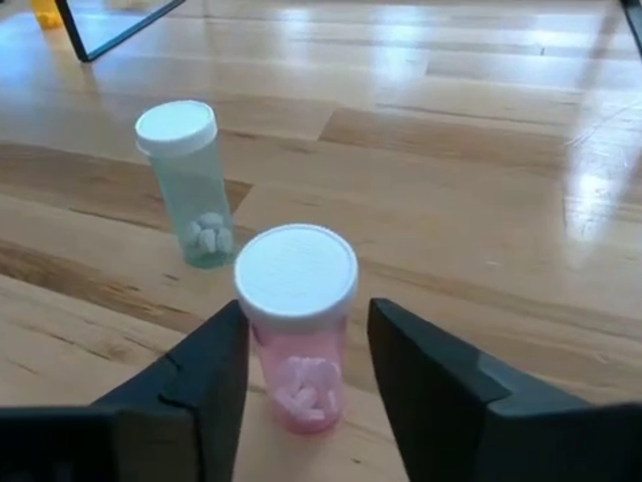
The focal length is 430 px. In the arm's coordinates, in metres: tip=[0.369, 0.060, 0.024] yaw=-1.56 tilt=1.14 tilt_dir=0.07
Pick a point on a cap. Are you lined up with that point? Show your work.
Cap: pixel (297, 273)
Spot straight below the gripper: (316, 314)
Error right in the image ≈ -0.003 m
Error up in the image ≈ -0.006 m, ignoring height (the point only appears above the landing spot because of the viewpoint)
Image right, in the arm's axes = (cos(yaw), sin(yaw)) = (cos(-1.56), sin(-1.56)) = (0.011, -1.000)
Image up, in the arm's axes = (-sin(yaw), cos(yaw)) = (1.000, 0.011)
Move = error right * image right + error up * image up = -0.003 * (0.011, -1.000) + (-0.006) * (1.000, 0.011) = (-0.006, 0.003) m
New position = tip + move = (0.369, 0.060) + (-0.006, 0.003) = (0.363, 0.063) m
Length of the move = sqrt((-0.006)^2 + 0.003^2) = 0.007 m
Lined up (within 0.02 m)? 0.007 < 0.02, so yes
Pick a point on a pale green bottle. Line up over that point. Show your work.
Pale green bottle: pixel (189, 188)
Spot straight below the gripper: (316, 314)
Error right in the image ≈ -0.040 m
Error up in the image ≈ 0.054 m
Image right, in the arm's axes = (cos(yaw), sin(yaw)) = (cos(-1.56), sin(-1.56)) = (0.011, -1.000)
Image up, in the arm's axes = (-sin(yaw), cos(yaw)) = (1.000, 0.011)
Move = error right * image right + error up * image up = -0.040 * (0.011, -1.000) + 0.054 * (1.000, 0.011) = (0.054, 0.041) m
New position = tip + move = (0.369, 0.060) + (0.054, 0.041) = (0.423, 0.101) m
Length of the move = sqrt(0.054^2 + 0.041^2) = 0.068 m
Lined up before the move (within 0.02 m)? 0.068 >= 0.02, so no
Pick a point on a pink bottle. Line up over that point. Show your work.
Pink bottle: pixel (298, 368)
Spot straight below the gripper: (316, 314)
Error right in the image ≈ -0.005 m
Error up in the image ≈ -0.014 m
Image right, in the arm's axes = (cos(yaw), sin(yaw)) = (cos(-1.56), sin(-1.56)) = (0.011, -1.000)
Image up, in the arm's axes = (-sin(yaw), cos(yaw)) = (1.000, 0.011)
Move = error right * image right + error up * image up = -0.005 * (0.011, -1.000) + (-0.014) * (1.000, 0.011) = (-0.014, 0.005) m
New position = tip + move = (0.369, 0.060) + (-0.014, 0.005) = (0.355, 0.065) m
Length of the move = sqrt((-0.014)^2 + 0.005^2) = 0.015 m
Lined up before the move (within 0.02 m)? 0.015 < 0.02, so yes
